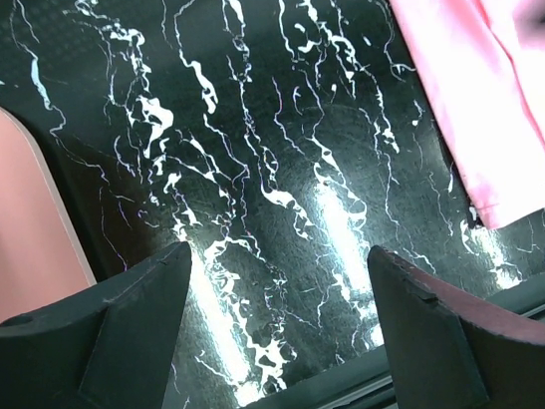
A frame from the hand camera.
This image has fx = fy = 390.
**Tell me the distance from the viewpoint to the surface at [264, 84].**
~14.9 inches

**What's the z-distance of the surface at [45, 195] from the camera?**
~13.2 inches

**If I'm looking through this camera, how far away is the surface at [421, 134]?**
~15.4 inches

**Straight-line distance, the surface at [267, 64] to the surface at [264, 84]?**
~0.8 inches

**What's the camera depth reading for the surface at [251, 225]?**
~14.8 inches

